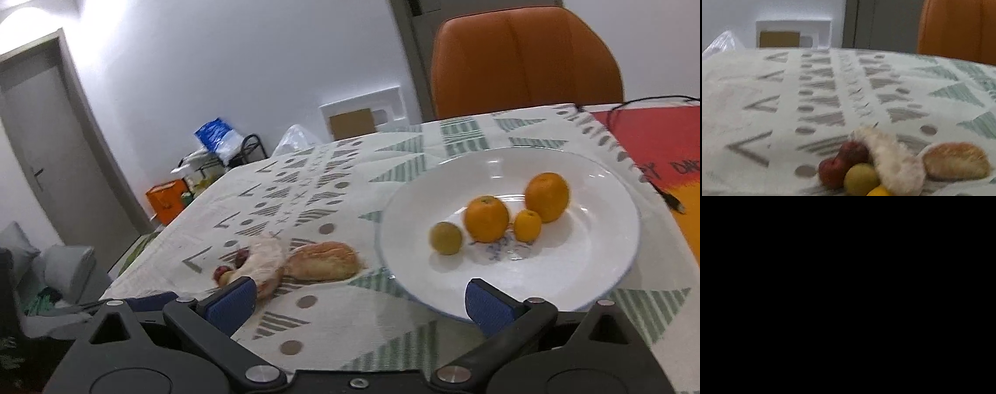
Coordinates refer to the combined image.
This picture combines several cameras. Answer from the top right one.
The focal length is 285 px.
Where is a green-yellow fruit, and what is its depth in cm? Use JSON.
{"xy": [861, 181], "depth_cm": 20.2}
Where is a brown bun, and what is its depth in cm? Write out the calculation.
Location: (955, 166)
Opposite edges: (955, 141), (957, 181)
Size in pixels = √((957 − 955)² + (181 − 141)²) = 40 px
Real size ≈ 3.6 cm
Depth = focal length × real size ÷ size in pixels = 285 × 3.6 ÷ 40 = 25.6 cm
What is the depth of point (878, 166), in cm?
21.2
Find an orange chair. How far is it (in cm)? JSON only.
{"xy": [981, 31], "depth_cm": 78.0}
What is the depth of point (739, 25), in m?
1.49
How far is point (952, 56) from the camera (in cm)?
73.1
